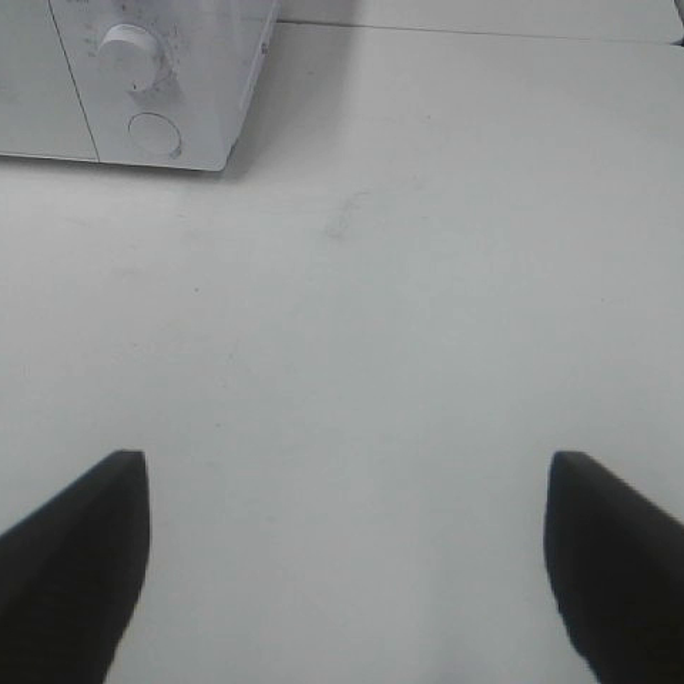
If we drive the gripper forward 70 centimetres, do the fingertips go past the point where they'd be even with the round knob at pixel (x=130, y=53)? Reply YES or NO.
=> YES
Work out the camera-relative left/right, up/down and forward/back move that takes the round knob at pixel (x=130, y=53) to the spot where the microwave at pixel (x=114, y=81) is. Answer in cm.
=> Left by 1.5 centimetres, down by 1.2 centimetres, forward by 1.6 centimetres
Would the round button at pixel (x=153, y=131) be close enough for the gripper fingertips to reach if they can move at most 20 centimetres in a straight line? Reply YES or NO.
=> NO
